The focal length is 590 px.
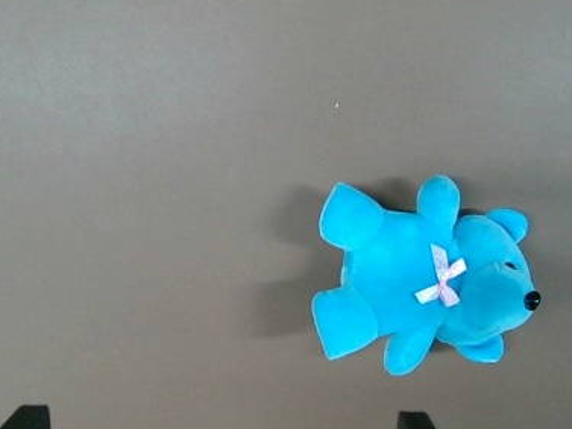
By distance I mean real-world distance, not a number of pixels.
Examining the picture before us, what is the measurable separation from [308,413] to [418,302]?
0.166 m

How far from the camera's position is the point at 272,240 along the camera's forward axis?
1.808 ft

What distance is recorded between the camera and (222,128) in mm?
534

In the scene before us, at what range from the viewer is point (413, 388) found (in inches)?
22.71

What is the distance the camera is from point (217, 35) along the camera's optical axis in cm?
52.1

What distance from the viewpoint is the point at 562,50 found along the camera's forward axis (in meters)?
0.522

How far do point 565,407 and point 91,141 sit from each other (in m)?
0.516

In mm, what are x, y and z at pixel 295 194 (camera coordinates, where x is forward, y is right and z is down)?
(543, 8, -18)

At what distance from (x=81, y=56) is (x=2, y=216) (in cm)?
16.8

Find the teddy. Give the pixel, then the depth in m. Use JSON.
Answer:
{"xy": [424, 284], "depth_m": 0.515}

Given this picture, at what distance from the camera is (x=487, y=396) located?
572 mm

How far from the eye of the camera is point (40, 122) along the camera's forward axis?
532 mm

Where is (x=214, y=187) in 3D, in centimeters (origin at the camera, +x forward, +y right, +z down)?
(54.3, -6.6, -2.5)

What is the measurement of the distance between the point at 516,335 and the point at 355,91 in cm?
29.0

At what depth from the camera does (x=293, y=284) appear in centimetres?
55.8
